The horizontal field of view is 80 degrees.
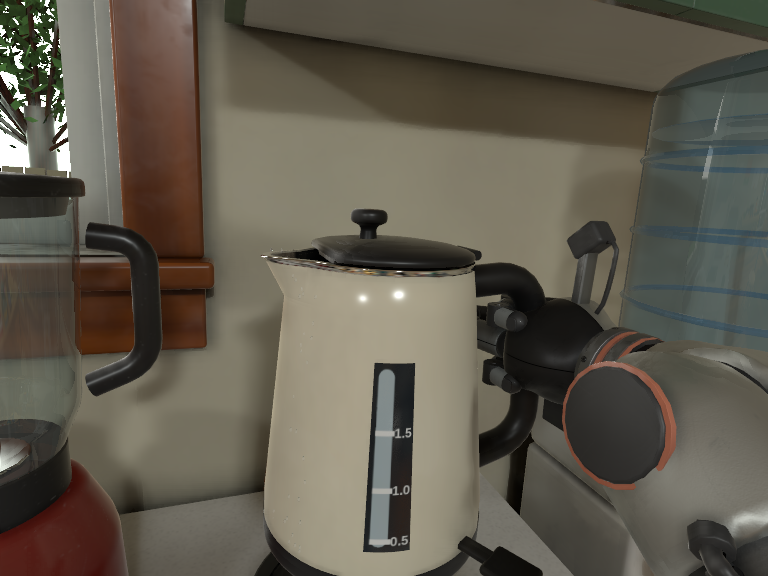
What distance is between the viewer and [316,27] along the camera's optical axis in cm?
46.6

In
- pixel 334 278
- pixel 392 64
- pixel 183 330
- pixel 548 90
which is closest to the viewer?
pixel 334 278

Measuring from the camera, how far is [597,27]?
1.413ft

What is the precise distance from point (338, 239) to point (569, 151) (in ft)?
1.522

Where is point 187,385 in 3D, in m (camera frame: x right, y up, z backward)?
(-0.226, -0.112, -0.526)

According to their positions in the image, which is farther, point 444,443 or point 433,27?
point 433,27

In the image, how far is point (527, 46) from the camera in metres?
0.492

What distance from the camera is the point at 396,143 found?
1.802ft

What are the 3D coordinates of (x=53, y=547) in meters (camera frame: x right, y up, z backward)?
(-0.213, -0.167, -0.295)

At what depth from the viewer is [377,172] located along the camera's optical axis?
1.801 ft

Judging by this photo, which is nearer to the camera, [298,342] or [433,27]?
[298,342]

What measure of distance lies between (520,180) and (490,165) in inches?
2.01

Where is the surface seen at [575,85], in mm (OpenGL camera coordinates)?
(257, 272, -614)

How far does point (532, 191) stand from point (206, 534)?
0.575 meters

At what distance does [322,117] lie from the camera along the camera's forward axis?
1.690 feet

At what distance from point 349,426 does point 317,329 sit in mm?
58

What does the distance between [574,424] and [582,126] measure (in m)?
0.551

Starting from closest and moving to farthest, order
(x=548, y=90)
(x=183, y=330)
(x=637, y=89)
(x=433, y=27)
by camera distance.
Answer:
1. (x=433, y=27)
2. (x=183, y=330)
3. (x=548, y=90)
4. (x=637, y=89)

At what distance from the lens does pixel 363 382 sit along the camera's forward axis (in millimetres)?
255

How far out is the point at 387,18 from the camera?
1.423 ft

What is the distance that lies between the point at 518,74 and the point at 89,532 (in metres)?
0.639

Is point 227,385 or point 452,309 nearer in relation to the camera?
point 452,309

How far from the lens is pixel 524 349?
315mm
